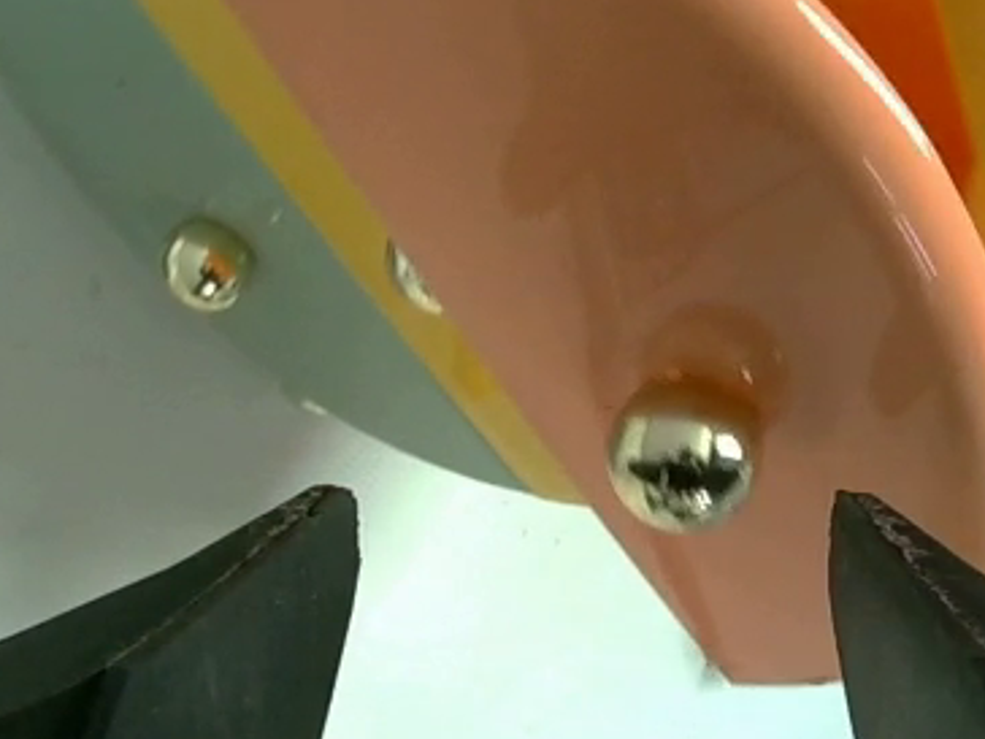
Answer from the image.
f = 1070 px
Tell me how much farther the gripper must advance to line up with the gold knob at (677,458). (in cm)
Around 0.7 centimeters forward.
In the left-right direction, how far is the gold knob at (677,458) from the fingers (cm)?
Close to 1.3 centimeters to the right.
